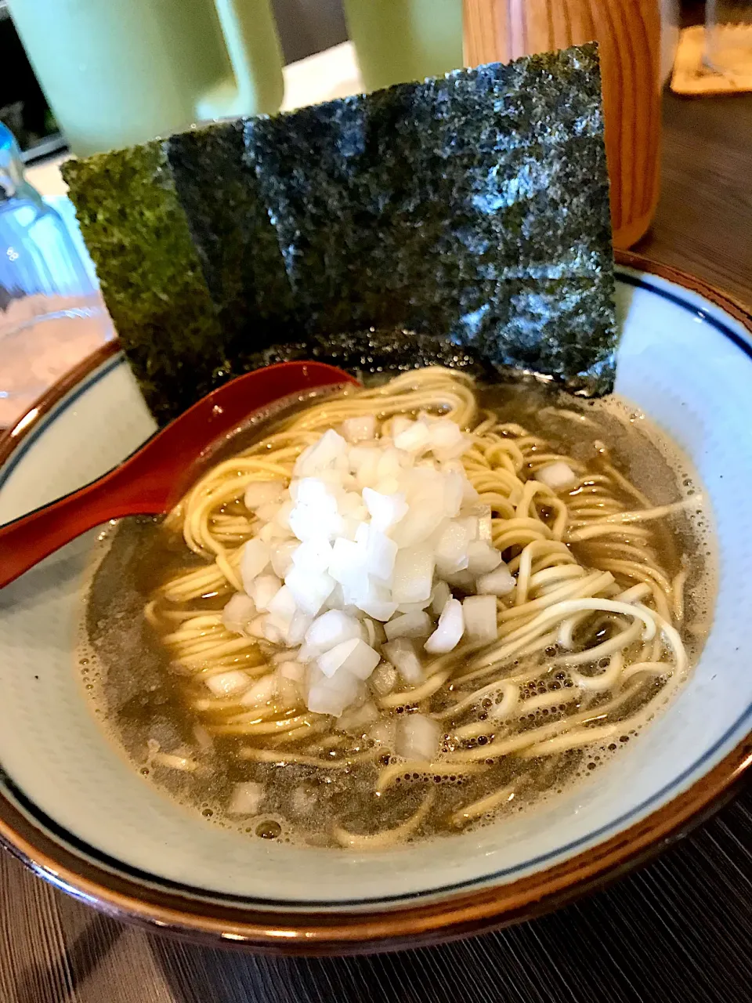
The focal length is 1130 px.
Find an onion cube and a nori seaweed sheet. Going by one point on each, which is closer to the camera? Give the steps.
Onion cube: at (315, 512), depth: about 25.7 cm
Nori seaweed sheet: at (366, 233), depth: about 30.3 cm
Depths: 25.7 < 30.3
Closer: onion cube
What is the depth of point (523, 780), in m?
0.235
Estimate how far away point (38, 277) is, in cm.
38.1
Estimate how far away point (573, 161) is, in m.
0.276
